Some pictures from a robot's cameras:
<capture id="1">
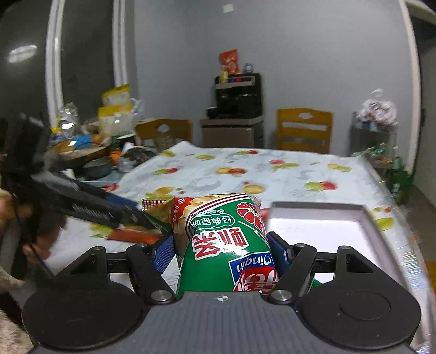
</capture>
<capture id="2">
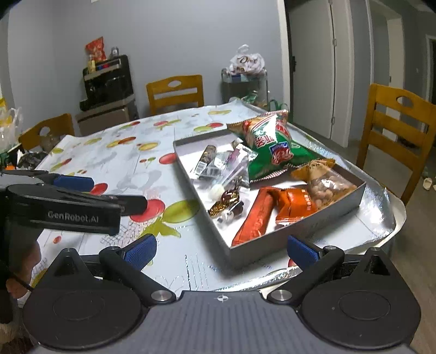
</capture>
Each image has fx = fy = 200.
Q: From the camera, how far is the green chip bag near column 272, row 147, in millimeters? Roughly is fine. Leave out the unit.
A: 283
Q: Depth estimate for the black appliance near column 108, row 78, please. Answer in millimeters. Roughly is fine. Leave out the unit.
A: 1207
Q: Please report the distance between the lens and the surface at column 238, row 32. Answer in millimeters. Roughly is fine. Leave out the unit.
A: 1304
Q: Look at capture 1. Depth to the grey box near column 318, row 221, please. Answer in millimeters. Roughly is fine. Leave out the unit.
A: 354
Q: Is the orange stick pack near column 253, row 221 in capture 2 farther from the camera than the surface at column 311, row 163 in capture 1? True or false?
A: false
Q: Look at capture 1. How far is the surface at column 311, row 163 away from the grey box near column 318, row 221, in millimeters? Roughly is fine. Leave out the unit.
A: 359
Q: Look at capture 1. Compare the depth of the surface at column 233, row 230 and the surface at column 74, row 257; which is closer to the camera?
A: surface at column 233, row 230
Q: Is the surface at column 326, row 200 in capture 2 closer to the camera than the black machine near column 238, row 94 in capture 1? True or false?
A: true
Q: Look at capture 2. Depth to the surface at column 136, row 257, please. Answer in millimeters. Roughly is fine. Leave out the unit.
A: 95
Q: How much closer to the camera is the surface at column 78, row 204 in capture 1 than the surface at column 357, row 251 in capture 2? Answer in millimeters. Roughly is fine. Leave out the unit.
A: 29
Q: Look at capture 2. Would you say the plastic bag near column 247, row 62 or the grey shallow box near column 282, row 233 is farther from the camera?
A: plastic bag
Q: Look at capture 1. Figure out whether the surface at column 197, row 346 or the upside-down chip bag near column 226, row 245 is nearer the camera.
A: surface at column 197, row 346
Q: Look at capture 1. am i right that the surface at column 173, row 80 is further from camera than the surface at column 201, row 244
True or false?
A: true
